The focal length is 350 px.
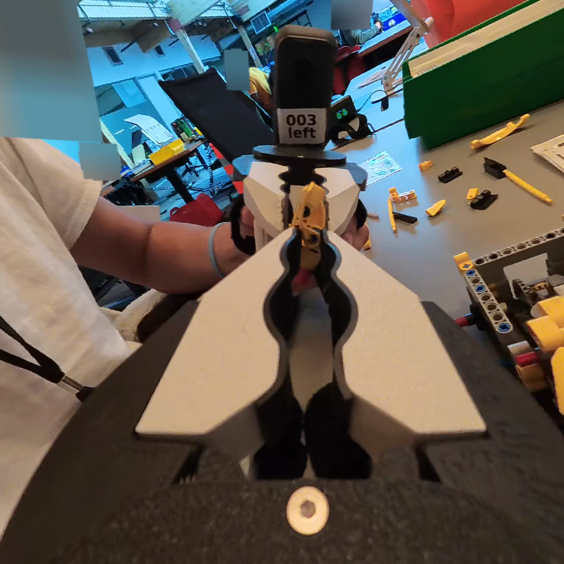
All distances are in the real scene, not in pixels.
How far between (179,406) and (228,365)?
0.013m

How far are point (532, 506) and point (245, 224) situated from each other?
21.7 centimetres

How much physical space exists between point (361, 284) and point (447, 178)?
13.96 inches

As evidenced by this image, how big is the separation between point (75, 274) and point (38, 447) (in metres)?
0.155

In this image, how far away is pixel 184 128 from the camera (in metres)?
3.746

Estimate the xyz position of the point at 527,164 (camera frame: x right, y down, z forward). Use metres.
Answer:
(0.256, -0.124, 0.332)

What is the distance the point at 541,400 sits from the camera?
142 millimetres

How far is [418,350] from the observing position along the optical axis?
78 mm

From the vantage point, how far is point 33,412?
11.03 inches

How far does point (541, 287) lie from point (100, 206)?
1.466ft

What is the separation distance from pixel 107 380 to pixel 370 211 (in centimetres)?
39.3

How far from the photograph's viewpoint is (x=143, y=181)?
170.72 inches

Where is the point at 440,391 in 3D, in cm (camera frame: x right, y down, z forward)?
(3.3, 2.2, 6.9)

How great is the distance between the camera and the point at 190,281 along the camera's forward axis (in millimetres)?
460

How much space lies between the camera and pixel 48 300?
1.029 feet

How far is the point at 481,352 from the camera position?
2.99 inches

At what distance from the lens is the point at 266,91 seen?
3619mm

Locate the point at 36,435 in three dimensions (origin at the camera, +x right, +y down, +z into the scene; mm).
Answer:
(-175, 110, 277)
